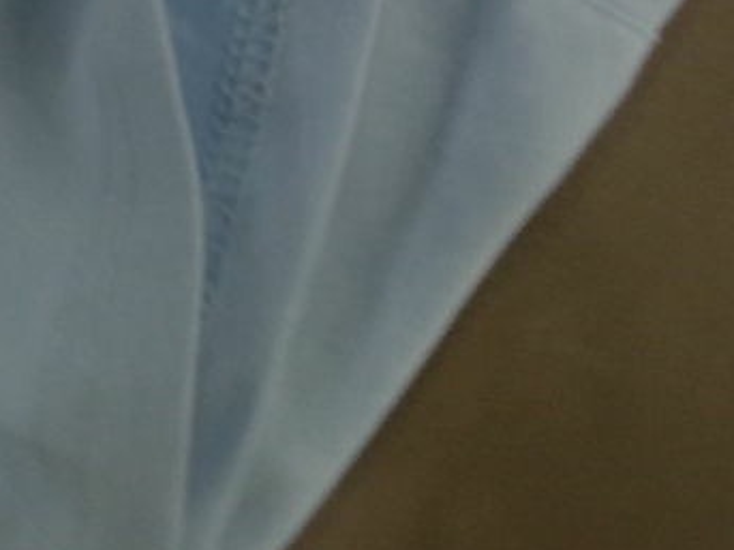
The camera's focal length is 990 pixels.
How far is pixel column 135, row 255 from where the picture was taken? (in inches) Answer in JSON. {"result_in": 5.9}
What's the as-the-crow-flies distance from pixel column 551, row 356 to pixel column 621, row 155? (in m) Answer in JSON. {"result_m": 0.037}
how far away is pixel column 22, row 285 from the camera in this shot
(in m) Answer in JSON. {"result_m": 0.144}
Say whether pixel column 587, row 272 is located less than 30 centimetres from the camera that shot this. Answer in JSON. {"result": true}
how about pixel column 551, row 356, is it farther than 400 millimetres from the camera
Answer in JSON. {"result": false}
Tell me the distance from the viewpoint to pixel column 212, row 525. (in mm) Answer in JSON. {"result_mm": 160}
